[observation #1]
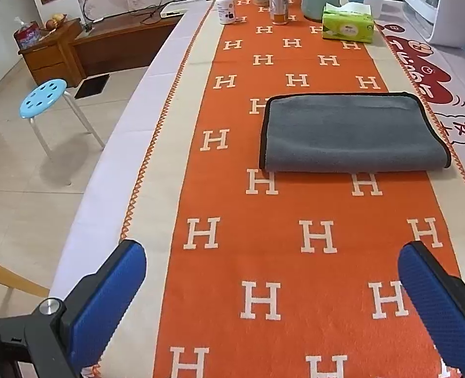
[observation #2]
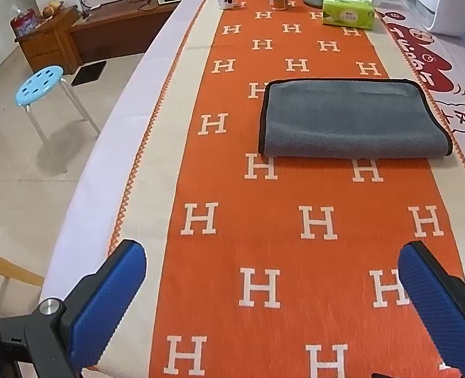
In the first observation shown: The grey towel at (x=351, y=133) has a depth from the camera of 445 mm.
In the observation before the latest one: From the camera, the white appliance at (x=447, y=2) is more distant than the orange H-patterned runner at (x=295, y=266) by 150 mm.
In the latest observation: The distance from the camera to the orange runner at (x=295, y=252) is 345 mm.
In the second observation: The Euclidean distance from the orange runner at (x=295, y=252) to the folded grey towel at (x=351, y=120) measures 232 mm.
